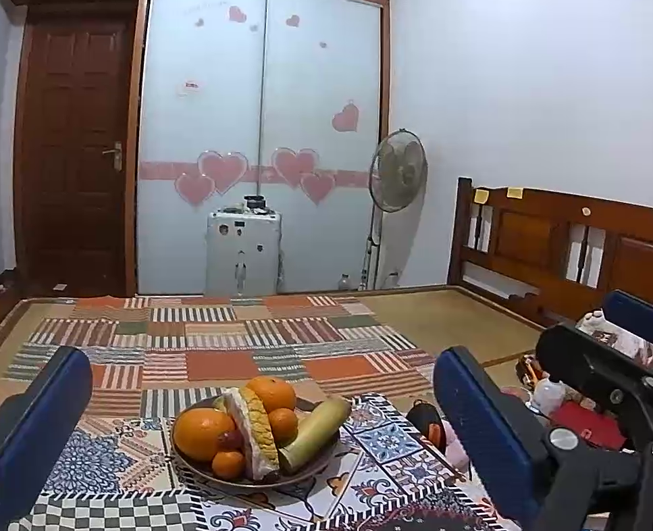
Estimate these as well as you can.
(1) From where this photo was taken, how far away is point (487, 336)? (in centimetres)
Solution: 135.7 cm from the camera.
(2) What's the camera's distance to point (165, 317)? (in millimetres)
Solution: Around 1298 mm.
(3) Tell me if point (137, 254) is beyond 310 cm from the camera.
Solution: Nope
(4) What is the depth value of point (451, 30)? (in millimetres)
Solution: The depth is 1846 mm.
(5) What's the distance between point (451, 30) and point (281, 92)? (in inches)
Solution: About 40.8 in, straight-line.
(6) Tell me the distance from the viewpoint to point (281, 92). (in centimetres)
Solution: 225.1 cm, roughly.
